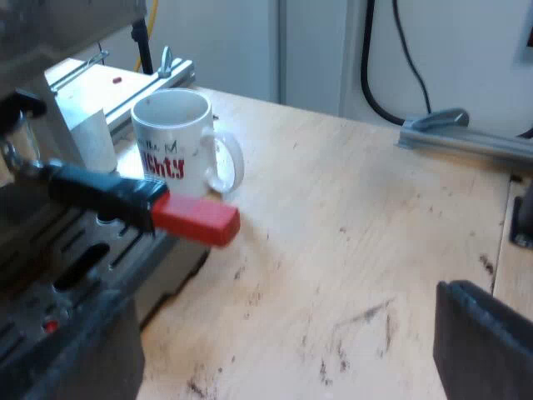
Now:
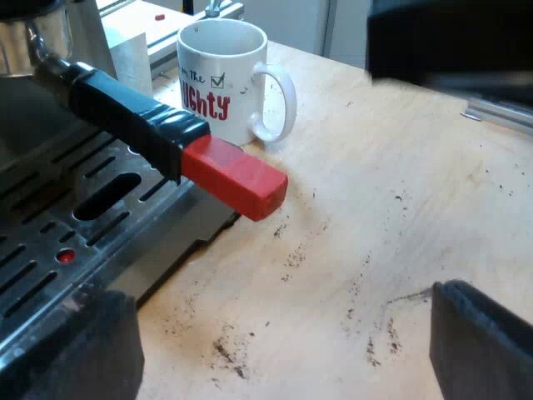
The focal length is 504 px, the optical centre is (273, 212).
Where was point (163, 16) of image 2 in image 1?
[120, 78]
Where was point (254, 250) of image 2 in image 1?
[218, 294]
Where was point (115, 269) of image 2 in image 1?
hidden
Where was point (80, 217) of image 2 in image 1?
[59, 289]
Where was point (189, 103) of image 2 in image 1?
[149, 168]
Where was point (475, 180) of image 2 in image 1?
[408, 205]
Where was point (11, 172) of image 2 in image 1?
out of view
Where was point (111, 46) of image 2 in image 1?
[72, 127]
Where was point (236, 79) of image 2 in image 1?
[187, 144]
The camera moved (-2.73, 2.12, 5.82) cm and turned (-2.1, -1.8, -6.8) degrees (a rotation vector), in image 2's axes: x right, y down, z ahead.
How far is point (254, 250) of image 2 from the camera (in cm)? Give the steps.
Same point in image 1: (218, 294)
Lens distortion: small
Corrected for the turn = (218, 294) rotated by (2.1, 1.8, 6.8) degrees = (226, 269)
Disparity in x = 226 - 254 = -28 px
Pixels from centre = 226 - 273 = -47 px
Depth = (focal length * move right - pixels from centre * move ahead) / disparity = (504 * (-2.73) - (-47) * 5.82) / (-28) = (-1375.92 - (-273.54)) / (-28) = -1102.38 / (-28) = 39.4 cm
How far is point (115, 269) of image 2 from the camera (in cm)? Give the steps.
Same point in image 1: hidden, so can't triangulate
Estimated depth ~ 30.4 cm
